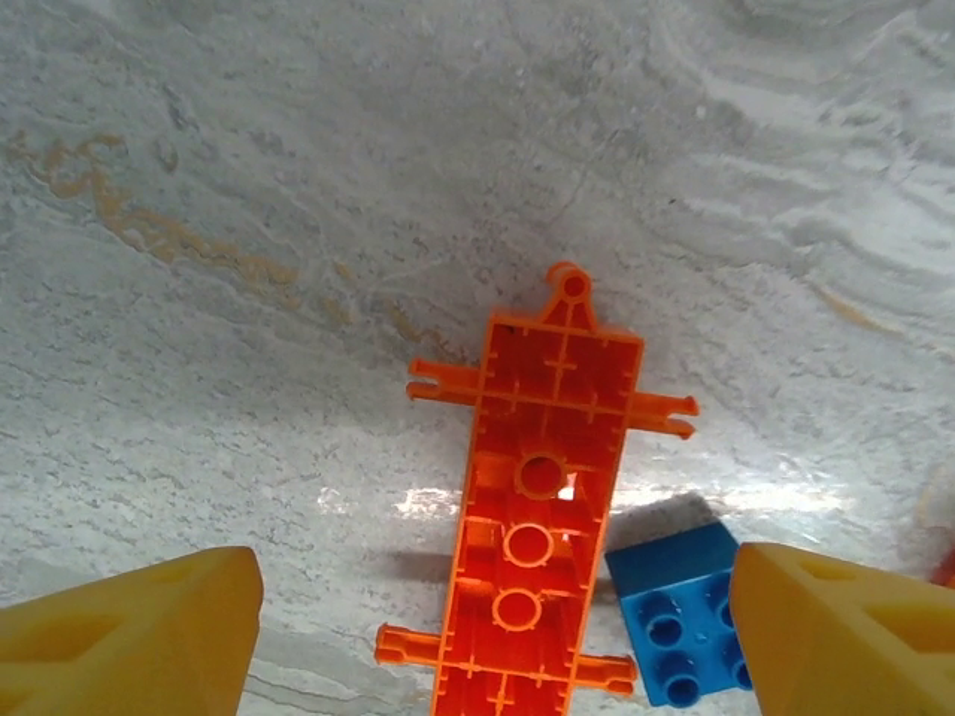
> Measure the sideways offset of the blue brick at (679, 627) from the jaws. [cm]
4.2 cm right.
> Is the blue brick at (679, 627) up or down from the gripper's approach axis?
Down.
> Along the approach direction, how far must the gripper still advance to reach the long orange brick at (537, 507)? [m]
About 0.034 m.
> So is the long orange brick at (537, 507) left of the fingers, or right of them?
Right.
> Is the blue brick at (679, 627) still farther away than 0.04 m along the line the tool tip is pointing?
No.
